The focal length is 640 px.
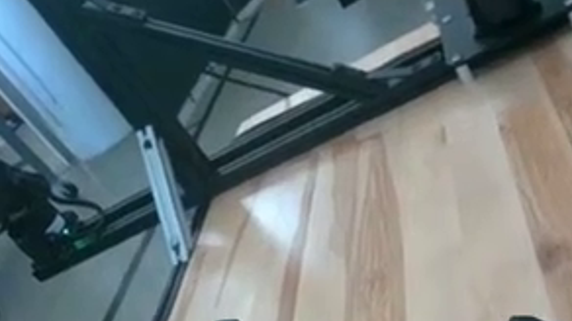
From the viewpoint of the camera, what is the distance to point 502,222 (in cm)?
41.5

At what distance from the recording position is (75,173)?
182.13 inches

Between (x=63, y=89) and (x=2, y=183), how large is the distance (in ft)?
12.715

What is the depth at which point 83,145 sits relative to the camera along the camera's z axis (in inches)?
181.07

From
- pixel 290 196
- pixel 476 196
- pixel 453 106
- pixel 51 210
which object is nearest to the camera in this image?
pixel 476 196

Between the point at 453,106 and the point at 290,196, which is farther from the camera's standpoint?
the point at 290,196

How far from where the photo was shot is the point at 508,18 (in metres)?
0.594

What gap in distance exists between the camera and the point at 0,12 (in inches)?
165.82

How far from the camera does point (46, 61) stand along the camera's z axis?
4.354m

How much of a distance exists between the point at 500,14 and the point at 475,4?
0.025 metres

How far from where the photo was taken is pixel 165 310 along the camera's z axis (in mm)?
582

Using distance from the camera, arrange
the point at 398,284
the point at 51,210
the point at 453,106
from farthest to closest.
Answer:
the point at 51,210 → the point at 453,106 → the point at 398,284

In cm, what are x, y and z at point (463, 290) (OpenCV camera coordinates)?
(11.0, 8.0, 38.4)

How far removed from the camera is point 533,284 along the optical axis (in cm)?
35.6

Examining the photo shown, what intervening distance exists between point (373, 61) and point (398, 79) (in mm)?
142

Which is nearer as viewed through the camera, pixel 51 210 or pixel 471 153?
pixel 471 153

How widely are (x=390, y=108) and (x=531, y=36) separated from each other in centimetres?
14.6

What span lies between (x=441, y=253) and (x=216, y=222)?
30.4cm

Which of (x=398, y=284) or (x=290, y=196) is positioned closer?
(x=398, y=284)

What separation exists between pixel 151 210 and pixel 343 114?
0.264 meters

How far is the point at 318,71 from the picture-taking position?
643 mm

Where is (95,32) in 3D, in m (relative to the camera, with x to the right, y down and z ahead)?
(-0.184, -0.123, 0.646)

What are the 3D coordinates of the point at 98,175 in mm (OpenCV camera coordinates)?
(-1234, 107, 4312)
